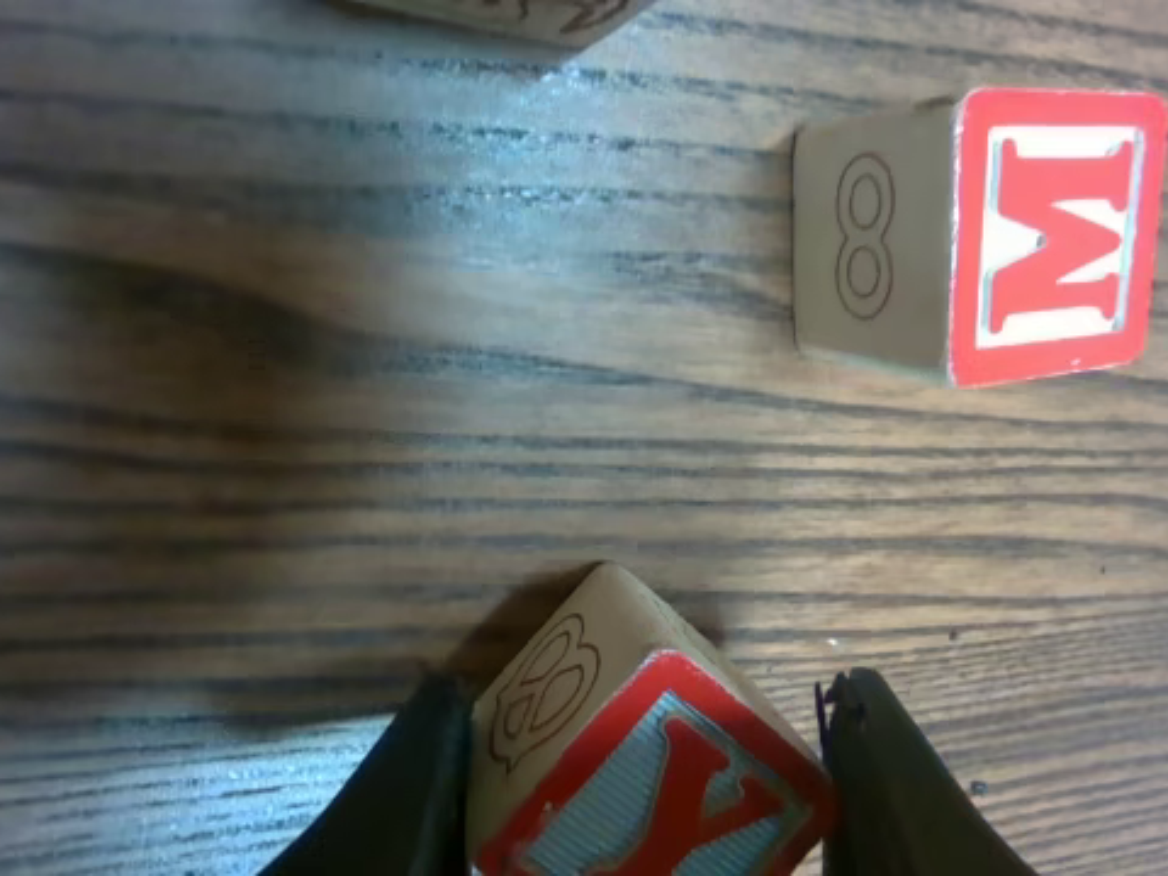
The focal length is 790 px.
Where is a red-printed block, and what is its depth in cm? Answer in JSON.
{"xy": [974, 198], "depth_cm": 8.1}
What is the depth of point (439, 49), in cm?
8.7
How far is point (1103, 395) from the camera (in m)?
0.14
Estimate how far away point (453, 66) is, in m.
0.09
